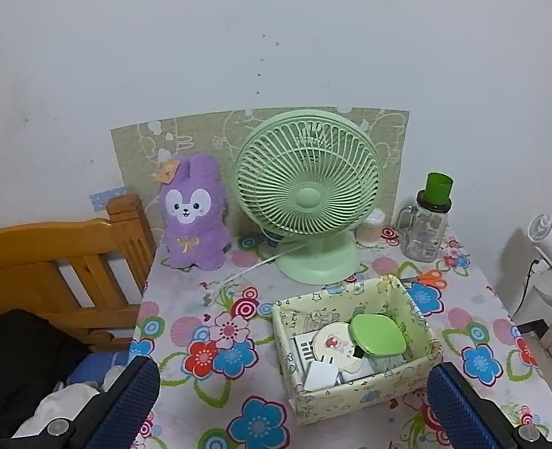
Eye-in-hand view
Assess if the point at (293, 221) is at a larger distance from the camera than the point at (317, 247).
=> no
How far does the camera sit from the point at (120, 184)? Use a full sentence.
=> The point at (120, 184) lies at roughly 635 millimetres from the camera.
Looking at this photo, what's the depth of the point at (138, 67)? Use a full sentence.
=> The z-distance from the camera to the point at (138, 67) is 508 millimetres.
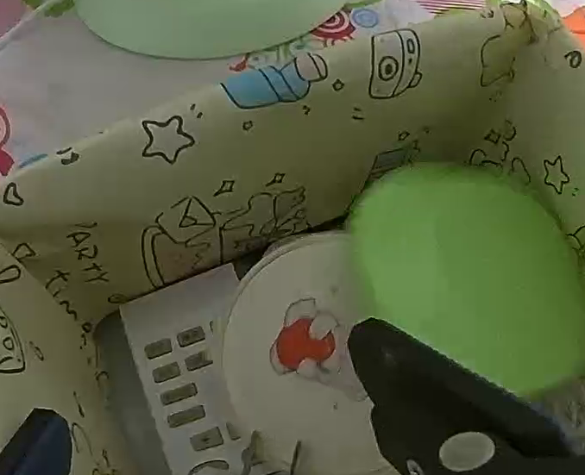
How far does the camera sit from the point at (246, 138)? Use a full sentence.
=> The point at (246, 138) lies at roughly 140 millimetres from the camera.
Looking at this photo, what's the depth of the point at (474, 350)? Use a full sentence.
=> The z-distance from the camera to the point at (474, 350) is 146 millimetres.
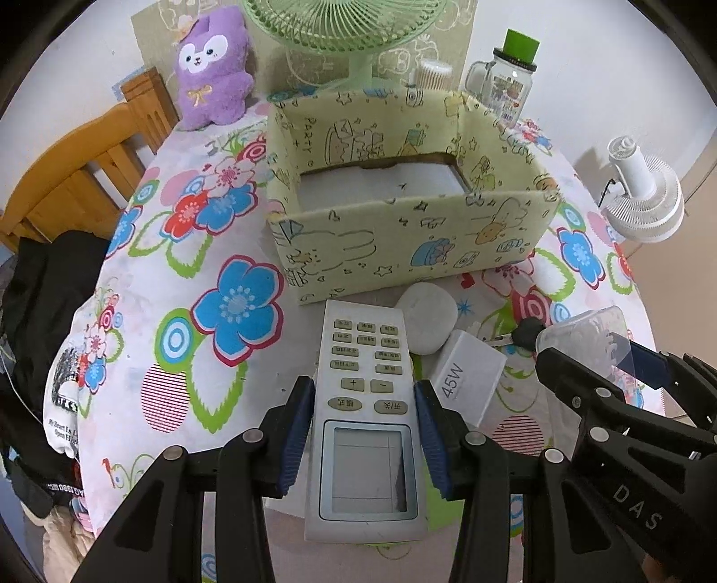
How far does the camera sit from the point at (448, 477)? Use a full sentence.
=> The point at (448, 477) lies at roughly 66 millimetres from the camera.
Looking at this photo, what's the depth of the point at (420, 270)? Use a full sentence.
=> The z-distance from the camera to the point at (420, 270) is 198 millimetres.
